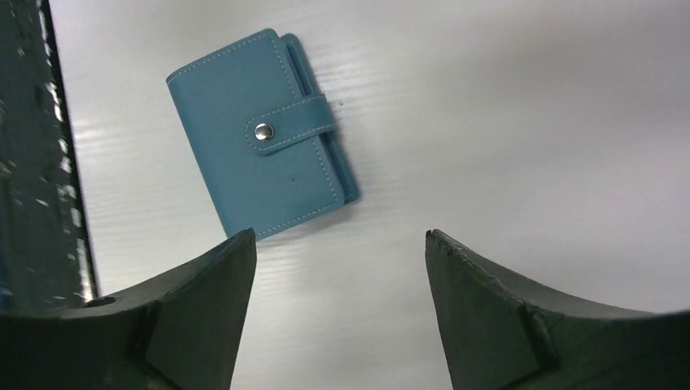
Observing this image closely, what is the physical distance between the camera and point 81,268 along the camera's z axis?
0.729ft

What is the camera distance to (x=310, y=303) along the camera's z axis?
0.682 ft

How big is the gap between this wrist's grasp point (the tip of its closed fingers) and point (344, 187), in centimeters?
5.1

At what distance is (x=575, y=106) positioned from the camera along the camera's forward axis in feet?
0.62

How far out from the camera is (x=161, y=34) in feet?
0.70

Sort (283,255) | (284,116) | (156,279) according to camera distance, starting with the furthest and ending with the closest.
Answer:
1. (283,255)
2. (284,116)
3. (156,279)

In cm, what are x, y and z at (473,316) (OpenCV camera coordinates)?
(3.5, 3.2, 9.4)

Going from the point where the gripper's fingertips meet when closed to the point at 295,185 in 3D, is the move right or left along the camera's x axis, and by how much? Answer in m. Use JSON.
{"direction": "left", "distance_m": 0.023}

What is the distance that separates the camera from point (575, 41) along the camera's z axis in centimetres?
18.8

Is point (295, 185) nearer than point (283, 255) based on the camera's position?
Yes

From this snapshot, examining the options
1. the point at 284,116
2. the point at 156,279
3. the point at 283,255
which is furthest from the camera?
the point at 283,255

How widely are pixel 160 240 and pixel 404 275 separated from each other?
15.0cm

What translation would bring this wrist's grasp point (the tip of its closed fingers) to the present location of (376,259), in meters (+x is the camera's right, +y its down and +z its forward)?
(0.021, 0.020, 0.054)

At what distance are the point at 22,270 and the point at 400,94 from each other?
26.3cm

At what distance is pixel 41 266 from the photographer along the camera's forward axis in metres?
0.22

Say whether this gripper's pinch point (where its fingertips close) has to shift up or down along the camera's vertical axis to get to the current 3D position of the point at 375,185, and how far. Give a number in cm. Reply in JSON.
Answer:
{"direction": "up", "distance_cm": 2.3}

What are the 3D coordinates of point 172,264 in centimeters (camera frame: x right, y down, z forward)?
(-10.5, 4.2, 21.6)

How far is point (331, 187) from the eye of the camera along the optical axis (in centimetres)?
18.5

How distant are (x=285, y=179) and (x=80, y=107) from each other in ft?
0.48

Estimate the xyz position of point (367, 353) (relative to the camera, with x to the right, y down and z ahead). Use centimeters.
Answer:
(1.4, 9.2, 20.5)

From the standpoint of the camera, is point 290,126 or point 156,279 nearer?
point 156,279

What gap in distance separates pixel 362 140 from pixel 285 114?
4.7 cm

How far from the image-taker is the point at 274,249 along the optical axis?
20.9 cm

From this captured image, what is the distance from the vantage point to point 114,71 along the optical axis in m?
0.22

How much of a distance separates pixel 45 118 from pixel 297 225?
0.18 m

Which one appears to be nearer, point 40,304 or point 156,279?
point 156,279

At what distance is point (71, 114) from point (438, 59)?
0.751 ft
